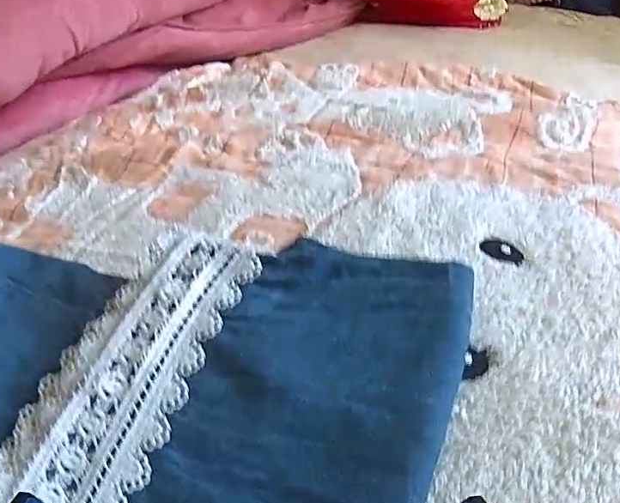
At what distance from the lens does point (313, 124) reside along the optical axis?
485 mm

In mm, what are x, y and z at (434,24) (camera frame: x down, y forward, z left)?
(-489, 1028, -268)

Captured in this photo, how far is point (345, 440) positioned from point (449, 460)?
1.84 inches

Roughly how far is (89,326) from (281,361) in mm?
100

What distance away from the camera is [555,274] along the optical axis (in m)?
0.305

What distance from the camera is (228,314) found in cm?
24.8

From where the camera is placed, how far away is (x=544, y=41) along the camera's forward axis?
94.7 centimetres

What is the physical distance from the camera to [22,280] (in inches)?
11.52

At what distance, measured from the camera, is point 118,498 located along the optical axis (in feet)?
0.607

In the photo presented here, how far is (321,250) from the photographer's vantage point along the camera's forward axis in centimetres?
29.7

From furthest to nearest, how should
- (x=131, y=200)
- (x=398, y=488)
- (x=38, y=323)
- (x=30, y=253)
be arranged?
1. (x=131, y=200)
2. (x=30, y=253)
3. (x=38, y=323)
4. (x=398, y=488)

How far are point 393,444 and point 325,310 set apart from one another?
0.256 ft

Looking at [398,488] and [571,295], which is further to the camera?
[571,295]

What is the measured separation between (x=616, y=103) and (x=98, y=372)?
68.3 centimetres

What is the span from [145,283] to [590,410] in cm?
23.1

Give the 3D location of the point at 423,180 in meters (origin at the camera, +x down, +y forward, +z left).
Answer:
(-0.057, 0.405, -0.089)

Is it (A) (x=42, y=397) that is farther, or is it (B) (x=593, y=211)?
(B) (x=593, y=211)

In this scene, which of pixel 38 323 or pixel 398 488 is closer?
pixel 398 488

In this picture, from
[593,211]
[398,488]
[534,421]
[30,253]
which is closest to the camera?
[398,488]

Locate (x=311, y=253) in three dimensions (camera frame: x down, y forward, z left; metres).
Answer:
(0.001, 0.296, -0.001)

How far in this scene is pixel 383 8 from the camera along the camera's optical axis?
1.048 meters

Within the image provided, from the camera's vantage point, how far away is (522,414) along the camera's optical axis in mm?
216

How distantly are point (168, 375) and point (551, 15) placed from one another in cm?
146.3
